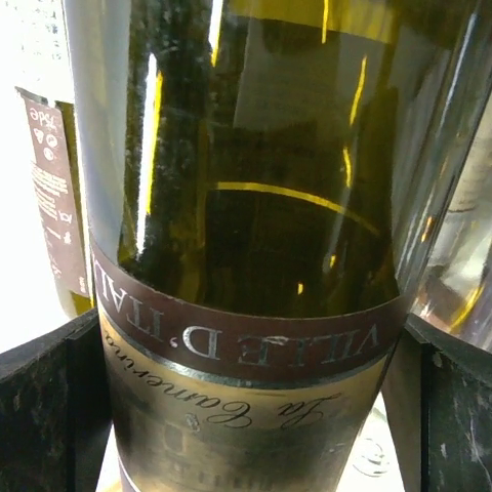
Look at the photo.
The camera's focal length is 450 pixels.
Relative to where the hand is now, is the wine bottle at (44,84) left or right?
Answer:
Left
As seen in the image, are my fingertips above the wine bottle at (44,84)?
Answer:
No
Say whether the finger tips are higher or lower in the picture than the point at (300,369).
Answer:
Higher
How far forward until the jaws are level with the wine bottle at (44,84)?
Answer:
Approx. 40 millimeters
